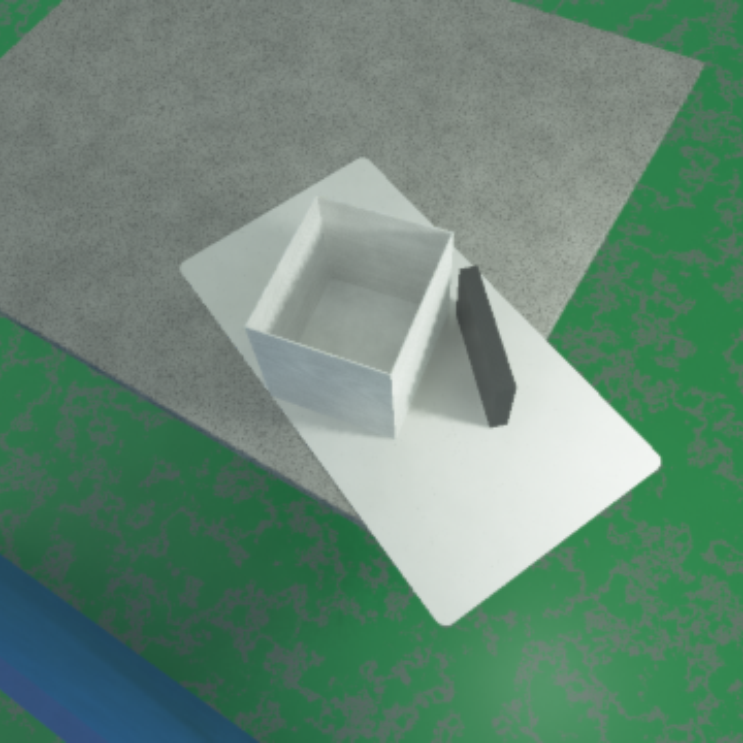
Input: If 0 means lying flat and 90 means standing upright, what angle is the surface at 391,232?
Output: 90°
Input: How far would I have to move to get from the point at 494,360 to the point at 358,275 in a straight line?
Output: 25 cm
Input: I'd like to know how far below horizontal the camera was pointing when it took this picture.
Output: 62°
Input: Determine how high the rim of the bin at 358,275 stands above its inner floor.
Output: 17 cm
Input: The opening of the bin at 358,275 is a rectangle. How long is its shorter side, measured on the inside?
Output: 17 cm
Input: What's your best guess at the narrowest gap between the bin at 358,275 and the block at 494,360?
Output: 1 cm
